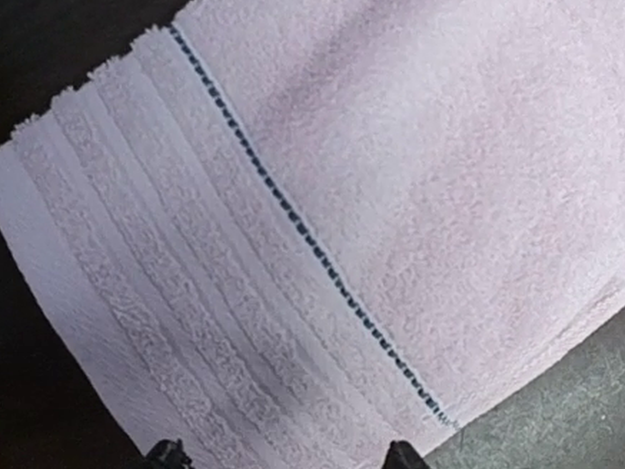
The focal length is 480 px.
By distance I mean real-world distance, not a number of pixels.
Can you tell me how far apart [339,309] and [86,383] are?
0.081 meters

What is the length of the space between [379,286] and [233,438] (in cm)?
6.2

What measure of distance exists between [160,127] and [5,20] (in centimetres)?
8.0

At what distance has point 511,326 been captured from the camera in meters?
0.137

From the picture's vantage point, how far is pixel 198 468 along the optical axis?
0.433 feet

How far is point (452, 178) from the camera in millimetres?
138

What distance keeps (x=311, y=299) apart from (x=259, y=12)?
0.089 metres

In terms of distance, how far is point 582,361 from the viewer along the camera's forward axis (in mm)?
137

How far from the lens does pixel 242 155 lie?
137 millimetres

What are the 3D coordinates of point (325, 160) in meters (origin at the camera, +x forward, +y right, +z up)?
(0.137, 0.004, 0.021)

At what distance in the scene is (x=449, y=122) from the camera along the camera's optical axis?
0.456ft

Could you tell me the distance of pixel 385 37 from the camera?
139mm

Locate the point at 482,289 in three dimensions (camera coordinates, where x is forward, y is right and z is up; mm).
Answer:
(137, 51, -16)

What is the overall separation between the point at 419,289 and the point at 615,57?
4.36 inches

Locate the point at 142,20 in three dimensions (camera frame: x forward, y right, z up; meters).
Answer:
(0.139, -0.055, 0.069)

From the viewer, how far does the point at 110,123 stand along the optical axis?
13.6 cm

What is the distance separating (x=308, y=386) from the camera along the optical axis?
134mm

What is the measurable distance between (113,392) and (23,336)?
35mm
